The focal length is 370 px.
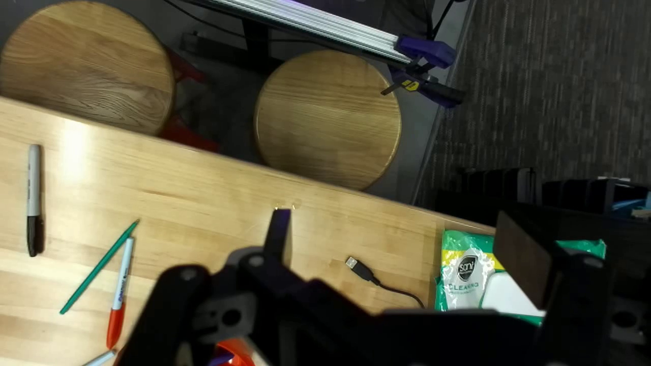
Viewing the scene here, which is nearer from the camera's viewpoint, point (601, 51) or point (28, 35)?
point (28, 35)

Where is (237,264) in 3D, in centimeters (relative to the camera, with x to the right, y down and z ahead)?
(-2.7, 2.5, 11.3)

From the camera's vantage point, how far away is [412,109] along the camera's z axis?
4.706 ft

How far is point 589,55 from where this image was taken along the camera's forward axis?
1493 millimetres

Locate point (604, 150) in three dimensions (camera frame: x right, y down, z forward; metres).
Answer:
(1.143, -0.134, 1.533)

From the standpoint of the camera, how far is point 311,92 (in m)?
0.79

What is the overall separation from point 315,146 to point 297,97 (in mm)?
109

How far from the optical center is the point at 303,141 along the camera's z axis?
0.80m

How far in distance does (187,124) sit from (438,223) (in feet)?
3.51

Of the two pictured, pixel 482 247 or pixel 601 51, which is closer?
pixel 482 247

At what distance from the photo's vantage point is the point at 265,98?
780mm

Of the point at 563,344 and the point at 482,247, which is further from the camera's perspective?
the point at 482,247

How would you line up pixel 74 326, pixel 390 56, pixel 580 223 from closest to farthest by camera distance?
1. pixel 74 326
2. pixel 390 56
3. pixel 580 223

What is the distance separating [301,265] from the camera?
0.51 m

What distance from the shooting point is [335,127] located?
0.80 metres

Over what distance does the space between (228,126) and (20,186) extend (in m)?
0.93

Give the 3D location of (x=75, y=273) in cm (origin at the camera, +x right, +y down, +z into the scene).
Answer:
(-31.6, 11.3, 47.0)

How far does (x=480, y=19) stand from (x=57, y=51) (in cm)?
136.7

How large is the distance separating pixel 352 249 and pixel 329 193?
0.09 m

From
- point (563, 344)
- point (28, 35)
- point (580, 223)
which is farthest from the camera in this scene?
point (28, 35)

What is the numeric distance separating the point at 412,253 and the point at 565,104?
1.33m

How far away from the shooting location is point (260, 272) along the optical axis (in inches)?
4.26

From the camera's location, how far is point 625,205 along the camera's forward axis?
3.693 ft
